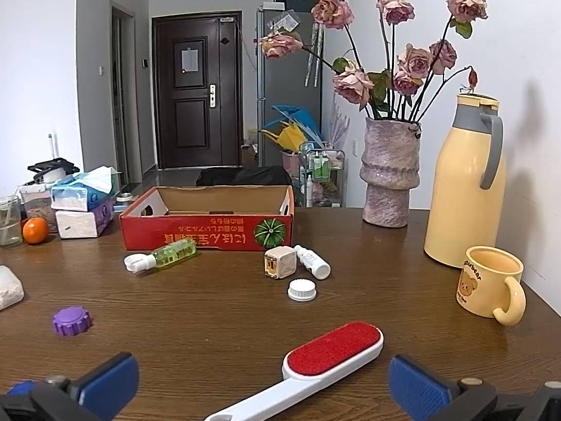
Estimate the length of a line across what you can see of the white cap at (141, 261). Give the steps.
Real span ~ 5.6 cm
Edge pixels: (125, 266), (156, 258)
Apparent span = sqrt((156 - 125)**2 + (266 - 258)**2) = 32 px
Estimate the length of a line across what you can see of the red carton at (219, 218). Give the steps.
Real span ~ 33.2 cm
Edge pixels: (120, 218), (293, 218)
Apparent span = 293 - 120 = 173 px
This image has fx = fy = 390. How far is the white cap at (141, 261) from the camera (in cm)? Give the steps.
Depth = focal length * real span / apparent span = 390 * 5.6 / 32 = 68.2 cm
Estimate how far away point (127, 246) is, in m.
0.73
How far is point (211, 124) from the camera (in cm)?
490.3
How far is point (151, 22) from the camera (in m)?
4.22
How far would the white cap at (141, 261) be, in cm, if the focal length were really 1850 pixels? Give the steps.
Depth = focal length * real span / apparent span = 1850 * 5.6 / 32 = 323.8 cm
